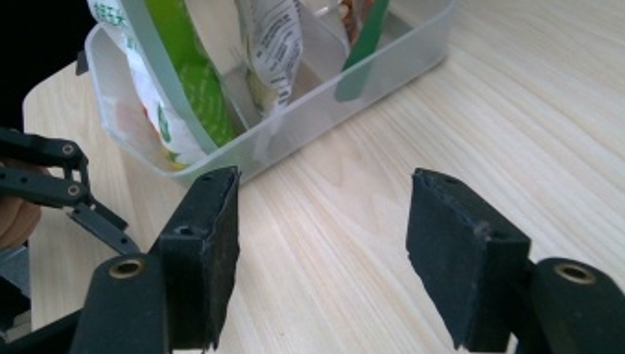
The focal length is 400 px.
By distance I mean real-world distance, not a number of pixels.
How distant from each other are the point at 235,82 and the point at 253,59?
0.411ft

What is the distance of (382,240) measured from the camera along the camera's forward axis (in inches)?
9.37

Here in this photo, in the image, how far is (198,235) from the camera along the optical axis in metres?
0.070

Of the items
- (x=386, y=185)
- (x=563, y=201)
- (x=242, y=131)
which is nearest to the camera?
(x=563, y=201)

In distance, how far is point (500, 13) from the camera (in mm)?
307

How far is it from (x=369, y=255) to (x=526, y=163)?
0.344 feet

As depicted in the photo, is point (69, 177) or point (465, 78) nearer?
point (69, 177)

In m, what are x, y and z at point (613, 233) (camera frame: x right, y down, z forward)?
(0.148, 0.028, 0.207)

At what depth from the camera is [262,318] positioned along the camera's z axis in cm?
23.2

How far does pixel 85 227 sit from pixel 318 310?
0.427 ft

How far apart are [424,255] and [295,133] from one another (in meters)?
0.182

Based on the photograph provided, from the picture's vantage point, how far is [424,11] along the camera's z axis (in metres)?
0.301

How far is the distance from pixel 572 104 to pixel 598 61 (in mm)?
38

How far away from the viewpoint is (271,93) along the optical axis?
0.251m

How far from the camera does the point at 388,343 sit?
0.682ft

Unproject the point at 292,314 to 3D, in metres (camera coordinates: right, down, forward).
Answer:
(-0.012, 0.078, 0.229)

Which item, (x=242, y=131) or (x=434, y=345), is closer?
(x=434, y=345)

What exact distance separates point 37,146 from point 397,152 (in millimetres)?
208

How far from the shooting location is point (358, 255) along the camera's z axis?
9.33 inches

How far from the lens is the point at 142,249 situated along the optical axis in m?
0.282

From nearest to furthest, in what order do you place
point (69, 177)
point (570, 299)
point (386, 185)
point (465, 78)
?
point (570, 299)
point (69, 177)
point (386, 185)
point (465, 78)

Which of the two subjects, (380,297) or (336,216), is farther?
(336,216)

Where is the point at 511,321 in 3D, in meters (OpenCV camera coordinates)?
(0.036, 0.026, 0.075)
